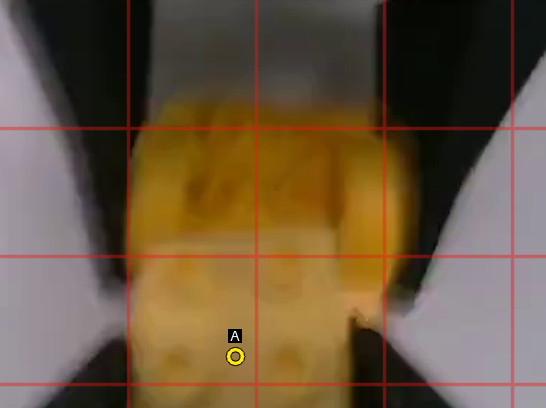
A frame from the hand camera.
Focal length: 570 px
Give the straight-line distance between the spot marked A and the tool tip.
0.010 meters
